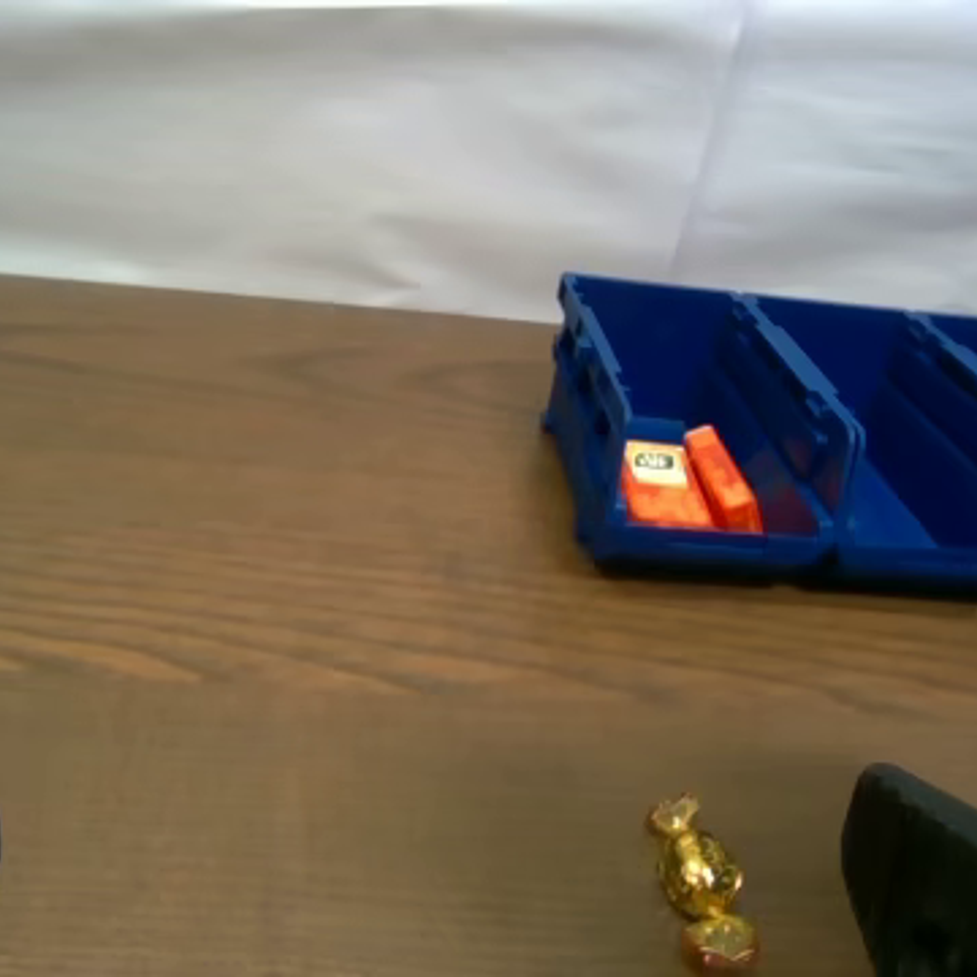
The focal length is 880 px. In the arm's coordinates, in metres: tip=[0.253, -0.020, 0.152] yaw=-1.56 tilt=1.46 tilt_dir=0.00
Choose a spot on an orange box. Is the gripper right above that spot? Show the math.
Orange box: at (731, 497)
Going straight down, the gripper lands: below the picture
Offset right in the picture ≈ 0.159 m
Offset up in the picture ≈ 0.282 m
Picture right, in the arm's axes = (cos(yaw), sin(yaw)) = (cos(-1.56), sin(-1.56)) = (0.011, -1.000)
Picture up, in the arm's axes = (-sin(yaw), cos(yaw)) = (1.000, 0.011)
Move = offset right × picture right + offset up × picture up = 0.159 × (0.011, -1.000) + 0.282 × (1.000, 0.011) = (0.284, -0.156) m
Target = tip + move = (0.253, -0.020) + (0.284, -0.156) = (0.537, -0.176) m
Length of the move = √(0.284² + (-0.156)²) = 0.324 m
Lined up (within 0.02 m)? 0.324 ≥ 0.02, so no
